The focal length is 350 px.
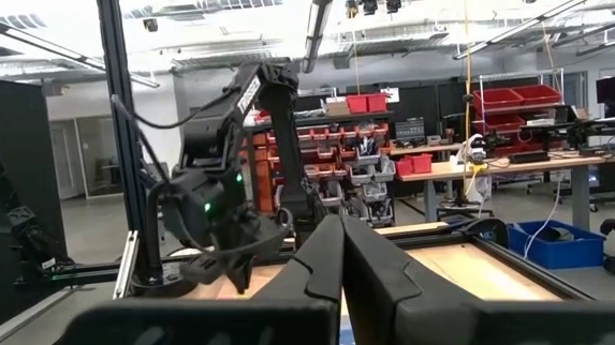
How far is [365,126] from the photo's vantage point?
226.0 cm

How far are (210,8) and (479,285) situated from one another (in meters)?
4.01

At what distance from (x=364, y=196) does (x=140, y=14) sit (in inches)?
128.91

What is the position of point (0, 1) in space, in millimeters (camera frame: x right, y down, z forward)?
(-3051, -1701, 3386)

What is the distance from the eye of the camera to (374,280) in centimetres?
6.8

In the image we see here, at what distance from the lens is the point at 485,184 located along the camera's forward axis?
3.43 meters

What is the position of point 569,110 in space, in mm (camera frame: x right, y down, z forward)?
(2660, -628, 3508)

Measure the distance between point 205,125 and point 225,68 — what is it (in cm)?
464.7

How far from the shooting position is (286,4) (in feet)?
12.88

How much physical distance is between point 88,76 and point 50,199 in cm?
285.4

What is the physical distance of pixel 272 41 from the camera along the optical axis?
4.63 meters

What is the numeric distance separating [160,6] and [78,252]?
8.654ft

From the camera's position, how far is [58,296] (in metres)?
2.34

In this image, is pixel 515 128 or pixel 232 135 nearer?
pixel 232 135

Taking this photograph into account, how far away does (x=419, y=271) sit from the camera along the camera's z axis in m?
0.07

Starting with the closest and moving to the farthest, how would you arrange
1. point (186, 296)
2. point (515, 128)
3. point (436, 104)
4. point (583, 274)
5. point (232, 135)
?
point (232, 135) < point (186, 296) < point (583, 274) < point (515, 128) < point (436, 104)

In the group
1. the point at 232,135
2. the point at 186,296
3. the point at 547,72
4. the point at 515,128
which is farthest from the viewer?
the point at 547,72

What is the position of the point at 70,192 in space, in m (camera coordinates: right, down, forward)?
(-3.211, 0.268, 4.641)

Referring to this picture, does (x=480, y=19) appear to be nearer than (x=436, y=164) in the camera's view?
No

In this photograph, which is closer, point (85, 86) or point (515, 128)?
point (515, 128)

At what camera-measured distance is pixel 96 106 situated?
4.70 m

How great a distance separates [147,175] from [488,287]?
2.132 feet

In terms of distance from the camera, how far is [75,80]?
4.66m
